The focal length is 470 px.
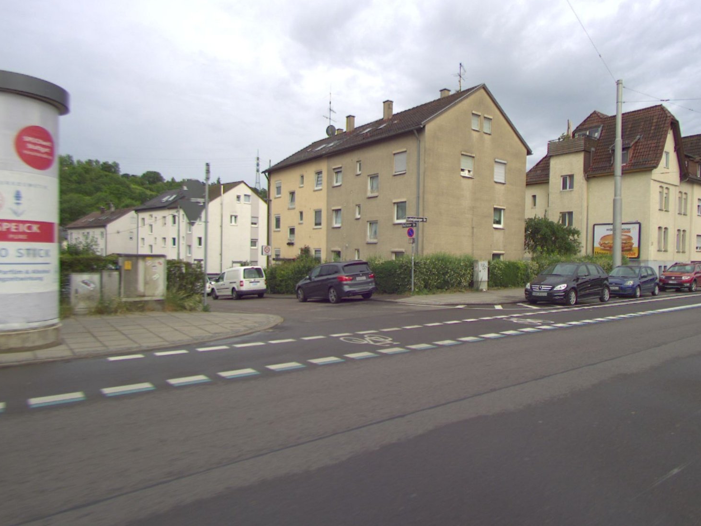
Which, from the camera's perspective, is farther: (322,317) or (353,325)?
(322,317)

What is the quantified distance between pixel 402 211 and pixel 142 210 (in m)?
52.0

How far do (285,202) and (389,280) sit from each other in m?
19.5

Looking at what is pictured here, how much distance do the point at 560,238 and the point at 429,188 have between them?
36.6ft

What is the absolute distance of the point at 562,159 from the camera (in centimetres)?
4170

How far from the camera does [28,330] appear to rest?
7.86m

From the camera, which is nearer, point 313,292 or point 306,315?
point 306,315

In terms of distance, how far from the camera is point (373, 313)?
14.2 m

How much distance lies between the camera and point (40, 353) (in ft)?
25.2

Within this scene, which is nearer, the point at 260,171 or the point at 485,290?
the point at 485,290

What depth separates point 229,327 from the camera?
418 inches

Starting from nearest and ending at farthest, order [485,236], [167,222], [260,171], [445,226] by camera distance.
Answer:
[445,226] → [485,236] → [260,171] → [167,222]

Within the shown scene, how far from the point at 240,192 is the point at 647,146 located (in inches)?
1715

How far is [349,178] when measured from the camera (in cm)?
3057

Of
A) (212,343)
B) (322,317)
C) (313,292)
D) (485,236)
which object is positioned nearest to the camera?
(212,343)

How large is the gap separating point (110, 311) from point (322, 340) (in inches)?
235

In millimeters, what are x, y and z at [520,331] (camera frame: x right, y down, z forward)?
(3729, 1450, 10170)

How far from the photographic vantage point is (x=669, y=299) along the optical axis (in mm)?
18370

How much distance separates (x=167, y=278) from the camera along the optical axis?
13.4 metres

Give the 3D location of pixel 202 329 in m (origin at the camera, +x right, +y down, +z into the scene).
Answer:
(-3.13, 1.36, 10.23)

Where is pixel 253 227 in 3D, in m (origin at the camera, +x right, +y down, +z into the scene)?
(-12.26, -4.34, 60.57)

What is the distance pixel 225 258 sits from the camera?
190ft

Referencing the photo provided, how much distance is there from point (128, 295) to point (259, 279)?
48.5 feet
